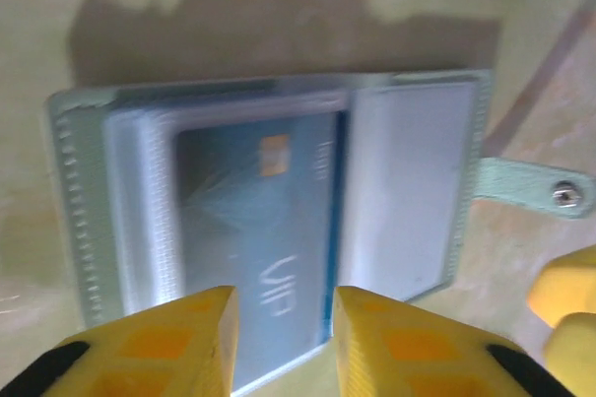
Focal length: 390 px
[INFO] wrist-cam vertical offset from the gripper axis to the blue credit card: 0.3 in up
[INFO] axial distance tip to the blue credit card: 0.7 in
[INFO] the blue credit card offset left or right of the jaws: 0.3 in to the left
[INFO] remaining fingertip advance to the snap strap: 2.9 in
